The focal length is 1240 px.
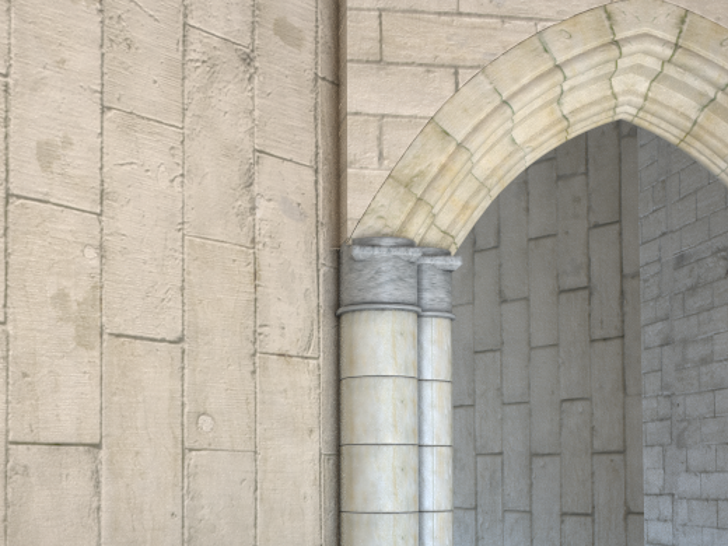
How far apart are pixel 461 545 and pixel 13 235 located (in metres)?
5.33

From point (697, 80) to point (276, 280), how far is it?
1769mm

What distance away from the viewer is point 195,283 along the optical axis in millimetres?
3909

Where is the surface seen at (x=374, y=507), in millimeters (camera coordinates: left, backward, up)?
(-36, -4136, -790)

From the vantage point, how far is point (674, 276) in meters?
6.75

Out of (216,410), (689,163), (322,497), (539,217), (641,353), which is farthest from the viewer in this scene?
(539,217)

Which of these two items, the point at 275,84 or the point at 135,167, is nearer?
the point at 135,167

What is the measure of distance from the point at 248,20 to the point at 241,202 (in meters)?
0.62

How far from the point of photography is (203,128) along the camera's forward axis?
4019 mm

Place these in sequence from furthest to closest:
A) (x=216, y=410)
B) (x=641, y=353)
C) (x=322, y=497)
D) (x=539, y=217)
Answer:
(x=539, y=217)
(x=641, y=353)
(x=322, y=497)
(x=216, y=410)

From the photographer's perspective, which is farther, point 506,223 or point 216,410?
point 506,223

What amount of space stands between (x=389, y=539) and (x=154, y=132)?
1538 mm

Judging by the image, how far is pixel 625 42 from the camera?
462cm

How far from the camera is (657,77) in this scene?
4759mm

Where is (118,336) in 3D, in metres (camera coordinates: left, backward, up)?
(0.72, -3.63, -0.19)

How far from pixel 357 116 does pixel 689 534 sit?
324 cm

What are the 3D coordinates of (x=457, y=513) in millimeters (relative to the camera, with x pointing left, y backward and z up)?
(-621, -8159, -1594)

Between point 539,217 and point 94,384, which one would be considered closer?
point 94,384

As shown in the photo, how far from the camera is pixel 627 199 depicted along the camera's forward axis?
7339 mm

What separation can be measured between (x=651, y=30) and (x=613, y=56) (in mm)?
179

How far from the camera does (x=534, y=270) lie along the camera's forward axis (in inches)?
310

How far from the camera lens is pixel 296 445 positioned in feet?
13.8

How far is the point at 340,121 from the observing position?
14.9ft
